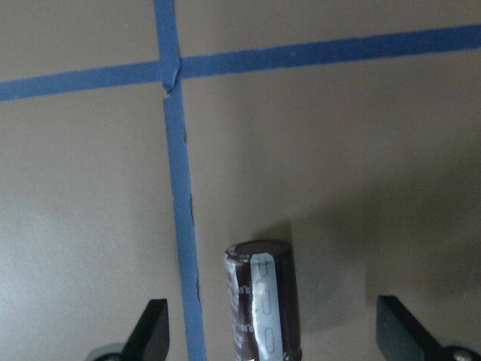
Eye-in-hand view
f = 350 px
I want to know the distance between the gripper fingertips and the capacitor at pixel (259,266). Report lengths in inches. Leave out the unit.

1.2

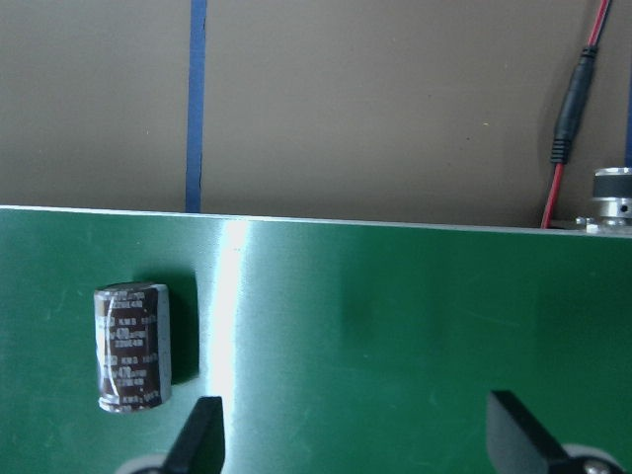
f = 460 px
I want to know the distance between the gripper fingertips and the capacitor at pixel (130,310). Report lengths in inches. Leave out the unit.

4.2

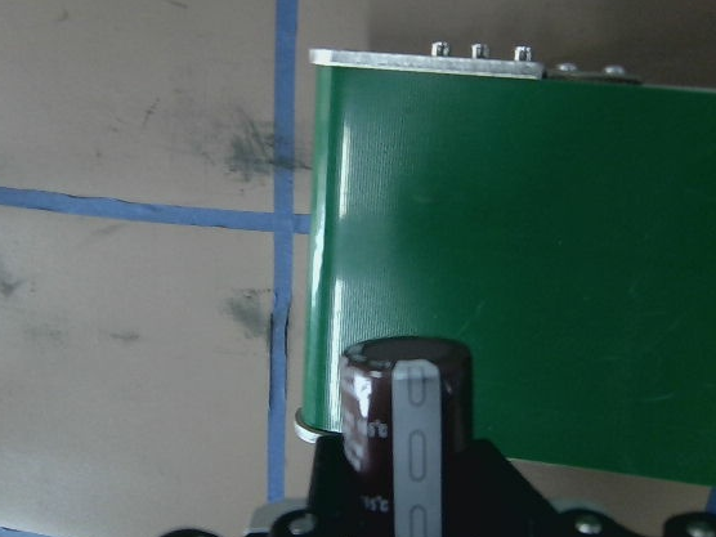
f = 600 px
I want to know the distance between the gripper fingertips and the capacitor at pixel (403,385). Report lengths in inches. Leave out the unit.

2.0

